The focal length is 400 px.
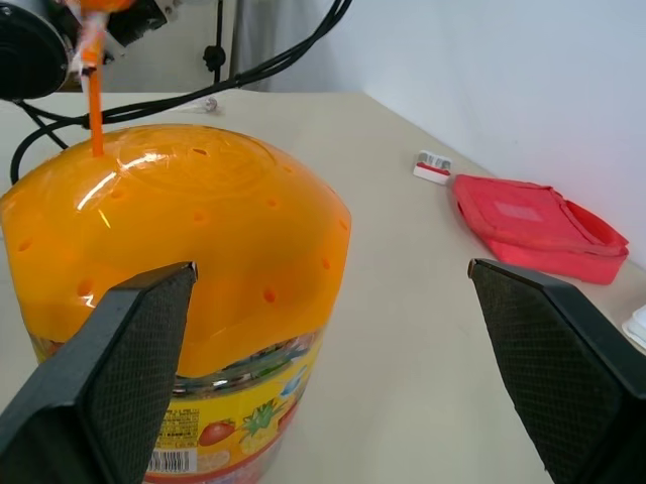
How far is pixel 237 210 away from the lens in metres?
0.142

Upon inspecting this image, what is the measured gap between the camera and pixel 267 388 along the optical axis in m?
0.163

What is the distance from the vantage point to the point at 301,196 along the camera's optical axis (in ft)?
0.541

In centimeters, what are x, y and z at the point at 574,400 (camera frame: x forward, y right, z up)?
(6.4, 4.2, -2.7)

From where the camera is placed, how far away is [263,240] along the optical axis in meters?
0.140

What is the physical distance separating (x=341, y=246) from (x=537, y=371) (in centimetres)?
10.3

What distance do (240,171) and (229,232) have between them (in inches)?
1.24

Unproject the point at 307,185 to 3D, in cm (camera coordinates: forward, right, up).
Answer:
(17.5, -0.4, 2.3)

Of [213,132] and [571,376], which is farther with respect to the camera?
[213,132]

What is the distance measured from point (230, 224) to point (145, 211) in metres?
0.028

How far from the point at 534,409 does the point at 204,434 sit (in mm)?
131

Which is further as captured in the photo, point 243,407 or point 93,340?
point 243,407

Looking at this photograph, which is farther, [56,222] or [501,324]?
[56,222]

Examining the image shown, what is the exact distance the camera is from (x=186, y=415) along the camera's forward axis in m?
0.149

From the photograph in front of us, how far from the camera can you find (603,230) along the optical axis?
58.3 centimetres

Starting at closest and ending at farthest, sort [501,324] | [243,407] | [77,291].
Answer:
[501,324] < [77,291] < [243,407]

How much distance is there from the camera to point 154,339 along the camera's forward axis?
76 mm

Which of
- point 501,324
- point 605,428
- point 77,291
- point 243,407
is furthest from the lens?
point 243,407

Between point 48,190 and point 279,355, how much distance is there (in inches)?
3.98

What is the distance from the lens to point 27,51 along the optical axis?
0.263 meters

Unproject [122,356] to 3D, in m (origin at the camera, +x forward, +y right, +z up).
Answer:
(0.063, -0.031, -0.019)

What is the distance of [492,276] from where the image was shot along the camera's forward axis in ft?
0.312
